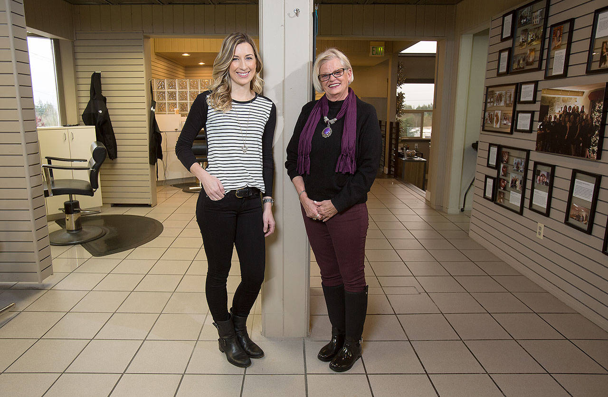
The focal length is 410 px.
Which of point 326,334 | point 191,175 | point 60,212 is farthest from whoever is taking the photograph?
point 191,175

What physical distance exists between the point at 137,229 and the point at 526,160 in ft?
13.2

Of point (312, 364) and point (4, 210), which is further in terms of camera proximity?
point (4, 210)

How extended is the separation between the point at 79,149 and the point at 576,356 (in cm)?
525

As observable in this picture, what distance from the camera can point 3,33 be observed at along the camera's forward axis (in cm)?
275

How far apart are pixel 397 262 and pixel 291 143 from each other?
210 centimetres

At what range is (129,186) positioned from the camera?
578cm

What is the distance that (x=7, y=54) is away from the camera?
2771mm

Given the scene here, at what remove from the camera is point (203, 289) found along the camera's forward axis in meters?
3.17

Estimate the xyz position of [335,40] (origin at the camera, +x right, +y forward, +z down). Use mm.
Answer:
(647, 8492, -3229)

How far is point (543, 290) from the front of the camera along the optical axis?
322 cm

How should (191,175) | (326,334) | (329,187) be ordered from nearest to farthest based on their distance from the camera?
(329,187) < (326,334) < (191,175)

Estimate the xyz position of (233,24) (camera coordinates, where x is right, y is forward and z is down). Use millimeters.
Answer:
(-946, 5598, -2346)

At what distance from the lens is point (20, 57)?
9.40 feet

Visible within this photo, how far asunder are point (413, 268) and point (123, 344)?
2378 millimetres

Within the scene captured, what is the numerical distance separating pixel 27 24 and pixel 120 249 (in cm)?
273

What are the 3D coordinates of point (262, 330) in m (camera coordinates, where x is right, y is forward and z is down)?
(-0.25, 2.52, 0.80)

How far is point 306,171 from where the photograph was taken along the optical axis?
204 cm

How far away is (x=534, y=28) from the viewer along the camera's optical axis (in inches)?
134

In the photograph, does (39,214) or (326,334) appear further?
(39,214)

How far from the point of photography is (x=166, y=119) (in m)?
7.36

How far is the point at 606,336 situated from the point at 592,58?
5.79 feet

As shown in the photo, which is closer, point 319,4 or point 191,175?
point 319,4
